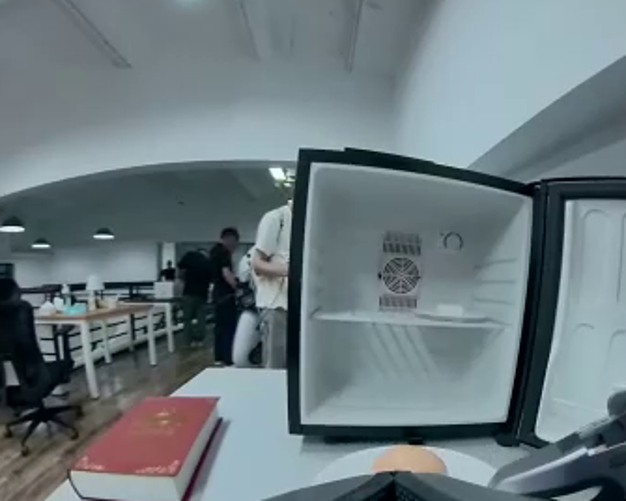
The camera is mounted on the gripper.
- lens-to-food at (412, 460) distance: 0.159m
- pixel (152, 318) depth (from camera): 3.485m
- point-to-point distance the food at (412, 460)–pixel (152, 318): 3.995m
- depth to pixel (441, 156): 1.206m
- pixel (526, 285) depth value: 0.395m
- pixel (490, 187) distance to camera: 0.425m
